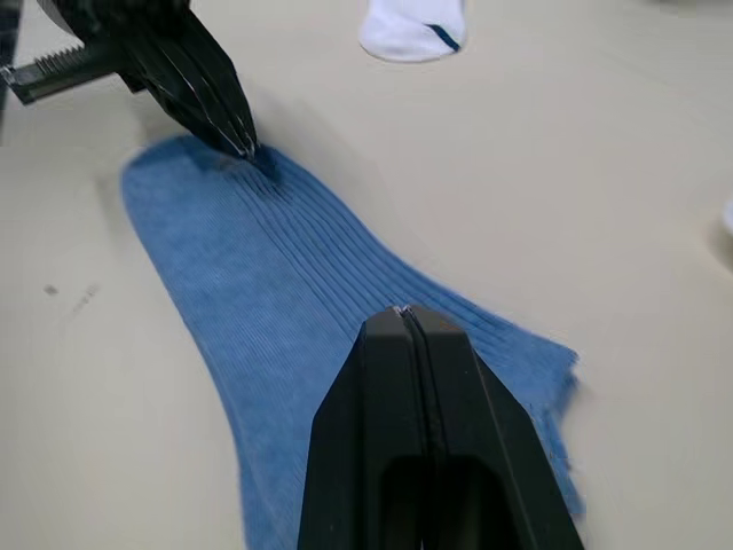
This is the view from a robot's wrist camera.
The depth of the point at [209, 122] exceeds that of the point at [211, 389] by three centimetres.
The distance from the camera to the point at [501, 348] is fourteen centimetres.
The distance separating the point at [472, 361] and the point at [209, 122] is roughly fifteen centimetres.
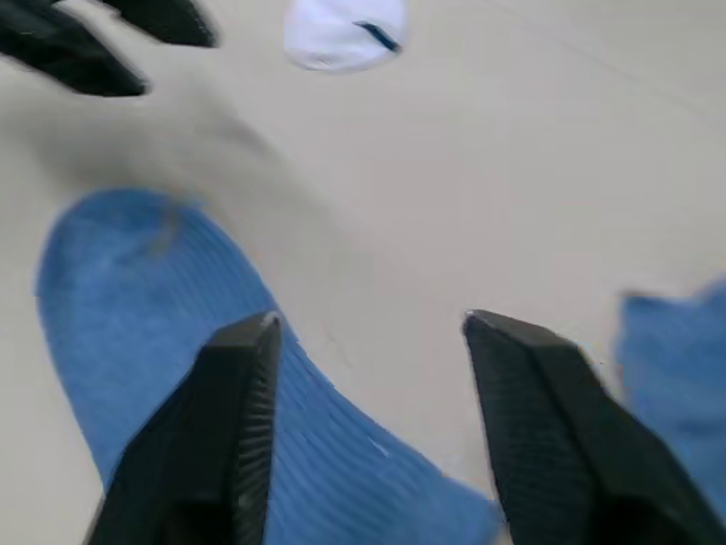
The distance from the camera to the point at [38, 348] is twenty centimetres.
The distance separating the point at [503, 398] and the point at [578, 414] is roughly two centimetres.
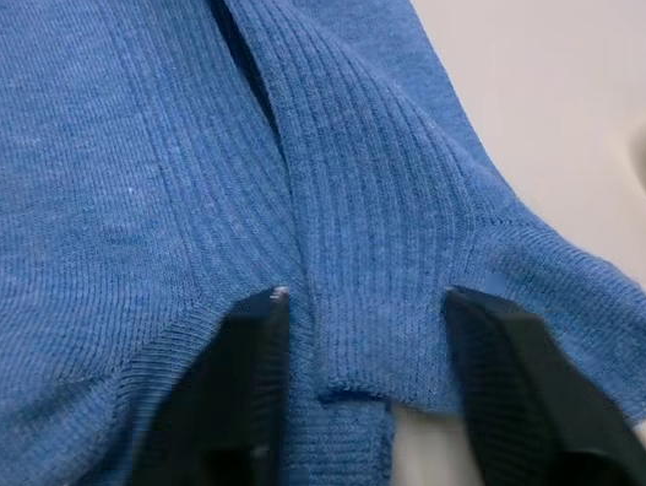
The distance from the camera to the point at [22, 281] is nine centimetres.
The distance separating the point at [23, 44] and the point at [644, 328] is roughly fifteen centimetres.
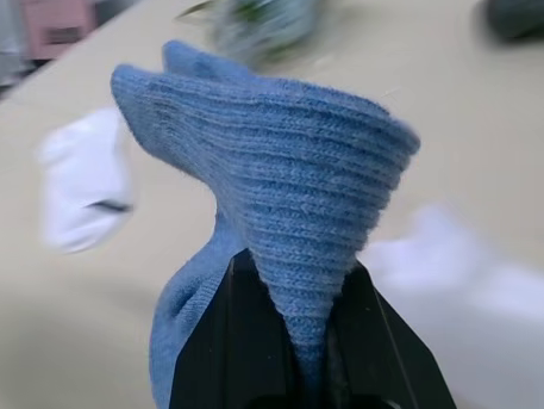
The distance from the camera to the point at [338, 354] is six centimetres.
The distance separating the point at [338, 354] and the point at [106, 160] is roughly forty-two centimetres.
